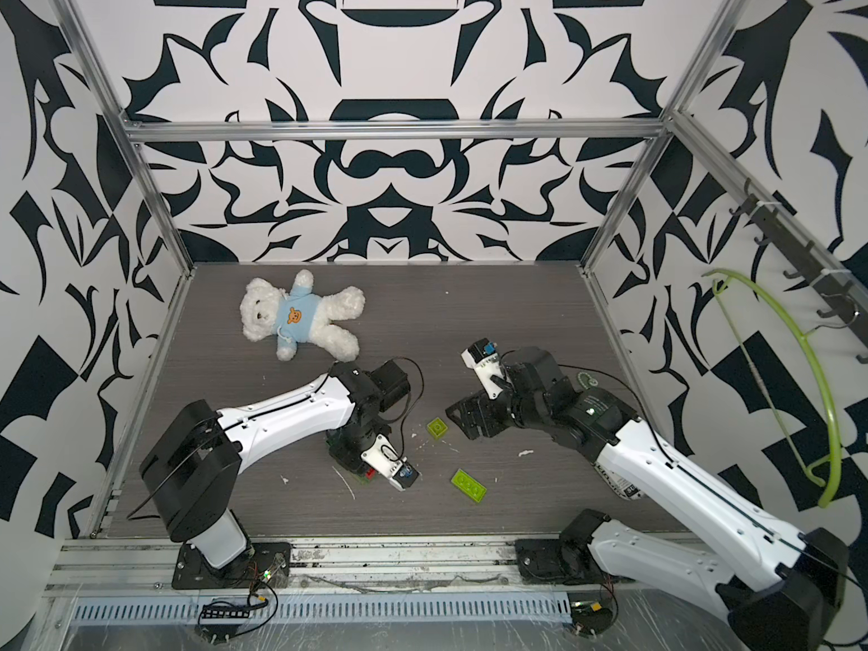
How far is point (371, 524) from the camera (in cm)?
80.5
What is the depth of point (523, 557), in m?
0.756
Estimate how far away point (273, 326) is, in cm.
101.3
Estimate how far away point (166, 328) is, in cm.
115.1
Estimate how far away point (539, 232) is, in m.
1.200
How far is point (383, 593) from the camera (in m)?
0.732
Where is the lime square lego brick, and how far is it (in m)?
(437, 427), 0.902 m
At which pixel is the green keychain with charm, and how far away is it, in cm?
(585, 381), 99.8 cm
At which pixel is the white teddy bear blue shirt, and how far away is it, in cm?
(292, 316), 100.9 cm
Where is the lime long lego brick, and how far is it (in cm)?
(466, 483), 84.2 cm
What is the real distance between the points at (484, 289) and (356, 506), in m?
0.682
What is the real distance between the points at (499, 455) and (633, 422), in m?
0.410
